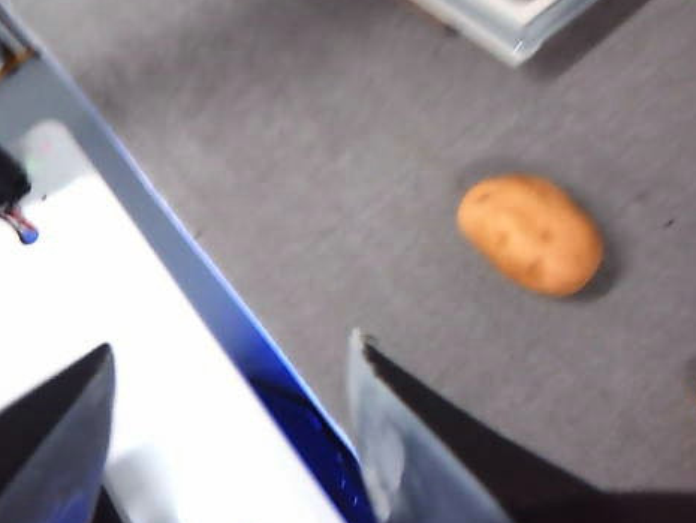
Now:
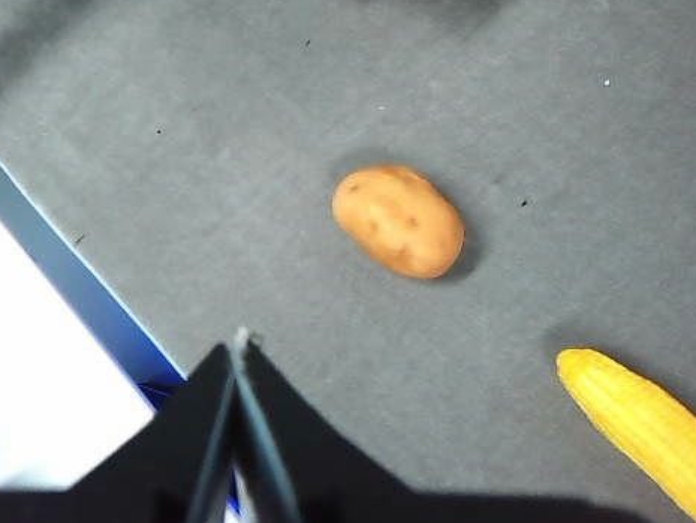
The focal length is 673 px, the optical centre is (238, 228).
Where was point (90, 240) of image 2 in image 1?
[210, 234]
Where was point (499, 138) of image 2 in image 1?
[643, 153]
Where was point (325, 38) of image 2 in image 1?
[456, 45]
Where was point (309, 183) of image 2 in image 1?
[432, 190]
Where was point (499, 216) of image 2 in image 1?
[640, 235]
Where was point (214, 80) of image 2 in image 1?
[339, 84]
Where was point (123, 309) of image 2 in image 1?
[238, 304]
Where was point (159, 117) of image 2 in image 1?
[282, 119]
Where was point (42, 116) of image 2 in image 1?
[170, 114]
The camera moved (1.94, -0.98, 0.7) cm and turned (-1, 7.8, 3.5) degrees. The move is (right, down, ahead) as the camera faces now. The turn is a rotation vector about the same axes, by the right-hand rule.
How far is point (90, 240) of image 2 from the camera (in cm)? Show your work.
In image 1: (210, 234)
Lens distortion: small
Without the rotation = (210, 234) rotated by (1, -7.8, -3.5) degrees = (117, 227)
Parallax in x = 117 - 90 = 27 px
Pixels from centre = 117 - 238 = -121 px
Depth = (focal length * move right - pixels from centre * move ahead) / parallax = (673 * 1.94 - (-121) * 0.7) / 27 = (1305.62 - (-84.7)) / 27 = 1390.32 / 27 = 51.5 cm
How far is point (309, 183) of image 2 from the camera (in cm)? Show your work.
In image 1: (432, 190)
Lens distortion: small
Without the rotation = (432, 190) rotated by (1, -7.8, -3.5) degrees = (333, 171)
Parallax in x = 333 - 309 = 24 px
Pixels from centre = 333 - 238 = 95 px
Depth = (focal length * move right - pixels from centre * move ahead) / parallax = (673 * 1.94 - 95 * 0.7) / 24 = (1305.62 - 66.5) / 24 = 1239.12 / 24 = 51.6 cm
